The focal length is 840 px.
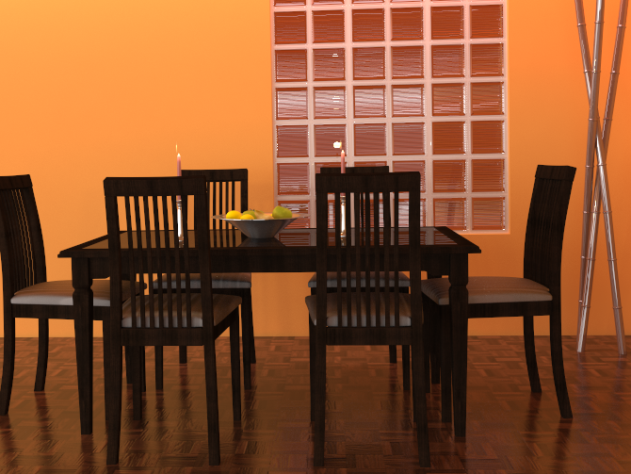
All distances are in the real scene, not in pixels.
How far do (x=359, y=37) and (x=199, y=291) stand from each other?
1512mm

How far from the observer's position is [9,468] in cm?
230

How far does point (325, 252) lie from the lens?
2.29m

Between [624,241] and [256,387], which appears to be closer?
[256,387]

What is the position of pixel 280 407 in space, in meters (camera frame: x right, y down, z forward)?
(-0.12, 0.57, 2.86)

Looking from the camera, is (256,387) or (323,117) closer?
(256,387)

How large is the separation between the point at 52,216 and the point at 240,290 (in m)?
1.36

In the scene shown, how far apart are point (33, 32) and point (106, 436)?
2151mm

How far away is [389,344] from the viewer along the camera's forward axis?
2.32m

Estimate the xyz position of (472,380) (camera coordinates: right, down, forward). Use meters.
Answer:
(0.58, 0.53, 3.19)

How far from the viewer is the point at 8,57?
12.7 feet

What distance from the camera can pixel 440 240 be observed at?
2.63 meters

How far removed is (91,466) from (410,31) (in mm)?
2435

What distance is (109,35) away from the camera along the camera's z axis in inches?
151

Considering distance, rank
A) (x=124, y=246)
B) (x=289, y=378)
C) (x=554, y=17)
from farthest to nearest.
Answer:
(x=554, y=17) > (x=289, y=378) > (x=124, y=246)

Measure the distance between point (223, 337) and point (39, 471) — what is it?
67.0 inches

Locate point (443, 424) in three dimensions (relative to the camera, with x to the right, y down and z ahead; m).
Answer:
(0.40, 0.58, 2.68)

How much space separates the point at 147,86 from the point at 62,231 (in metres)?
0.80

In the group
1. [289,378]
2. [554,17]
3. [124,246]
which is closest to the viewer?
[124,246]

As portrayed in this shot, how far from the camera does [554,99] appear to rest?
3840mm

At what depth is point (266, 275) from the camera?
3940 millimetres

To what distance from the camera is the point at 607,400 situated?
9.63 ft
